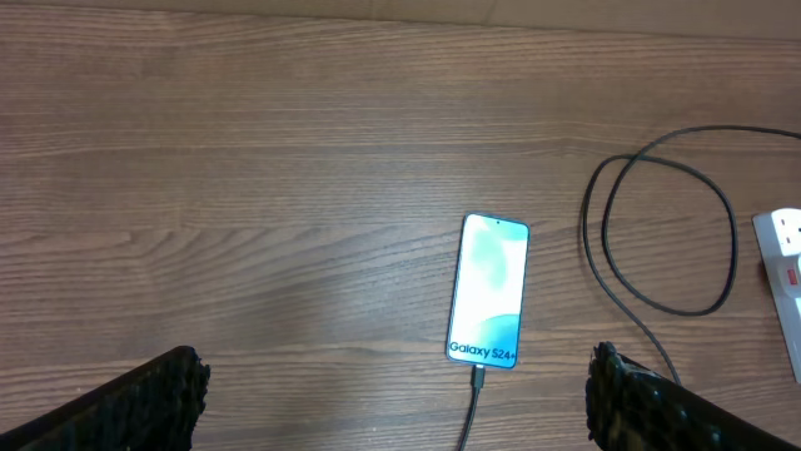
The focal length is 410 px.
Which of the phone @ column 493, row 248 or the white adapter @ column 777, row 224 would come nearer the other if slid leftward in the camera's view?
(1) the white adapter (2) the phone
(1)
The arm sets a ruler down so it separates the phone @ column 493, row 248 from the white adapter @ column 777, row 224. Which side of the ruler is the white adapter @ column 777, row 224 on in the image, right or left?
(1) right (2) left
(1)
